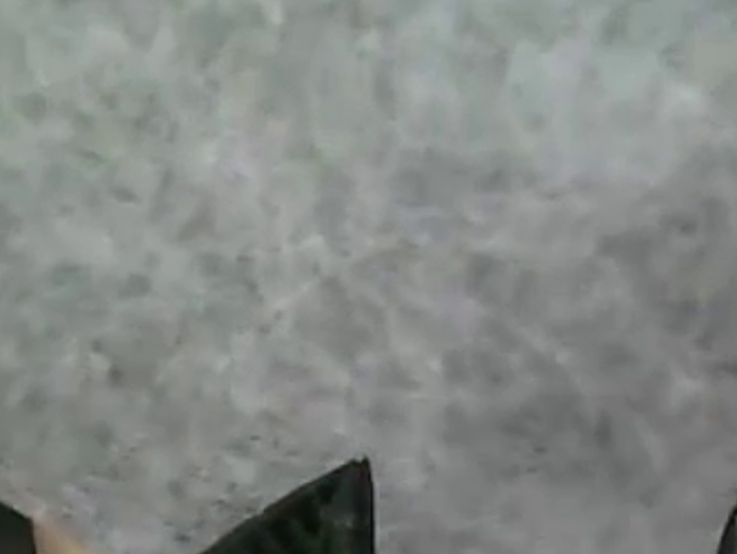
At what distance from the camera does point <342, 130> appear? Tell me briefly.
Its depth is about 4.6 inches.
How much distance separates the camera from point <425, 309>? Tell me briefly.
Maybe 4.9 inches.
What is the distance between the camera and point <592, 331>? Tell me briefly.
Approximately 4.8 inches.
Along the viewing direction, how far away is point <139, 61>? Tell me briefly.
It's roughly 4.6 inches from the lens.
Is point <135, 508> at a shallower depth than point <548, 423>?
No
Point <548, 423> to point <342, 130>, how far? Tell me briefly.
My estimate is 1.8 inches.
